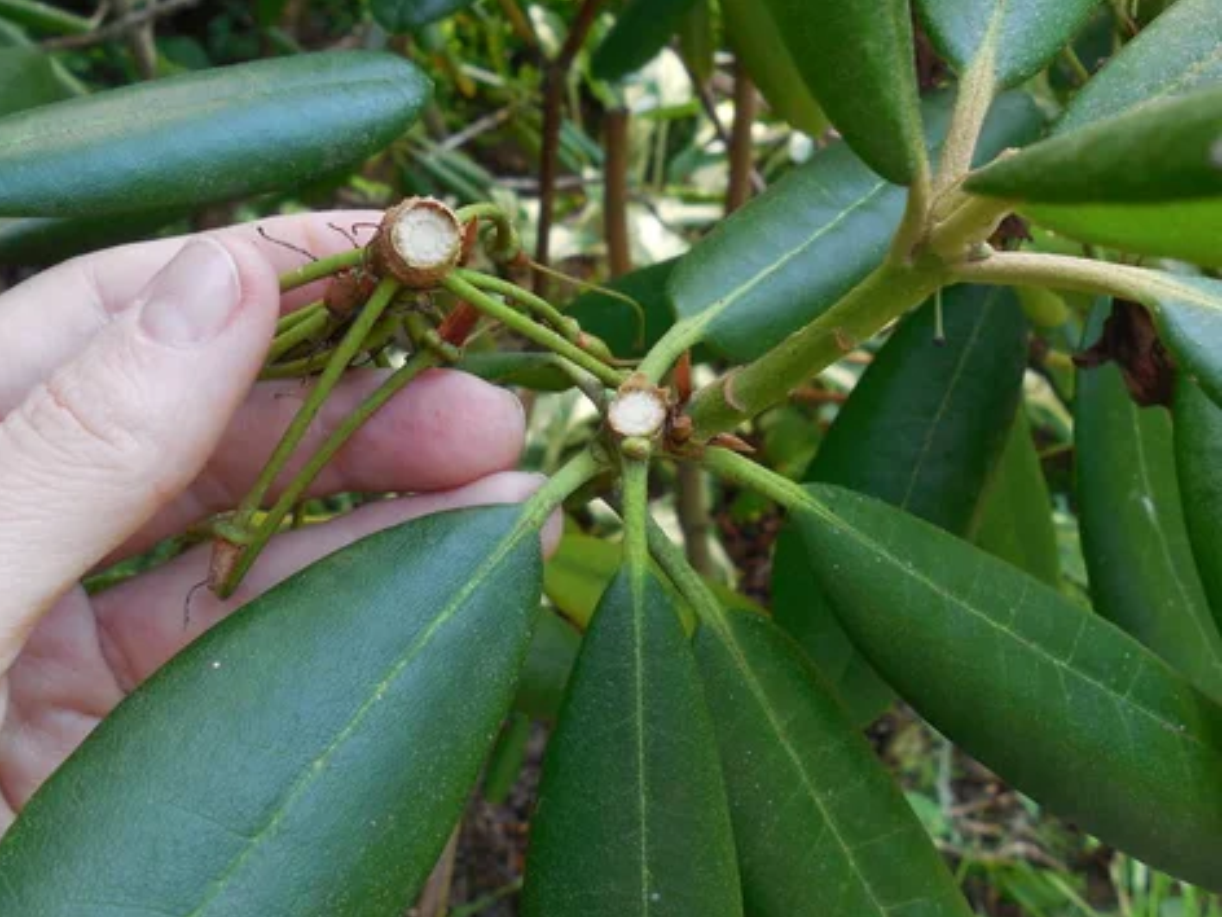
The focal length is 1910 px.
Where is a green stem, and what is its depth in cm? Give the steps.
Location: (816, 345)
Edge pixels: (695, 426), (941, 262)
Span in the image = √((941 − 695)² + (426 − 262)²) = 296 px
Physical span ≈ 3.8 cm
Depth = focal length × physical span ÷ span in the image = 1910 × 3.8 ÷ 296 = 24.5 cm
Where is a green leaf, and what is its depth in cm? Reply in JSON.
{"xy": [133, 146], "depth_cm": 27.2}
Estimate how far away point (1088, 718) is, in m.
0.243
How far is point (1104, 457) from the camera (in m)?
0.308
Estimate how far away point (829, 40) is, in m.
0.221
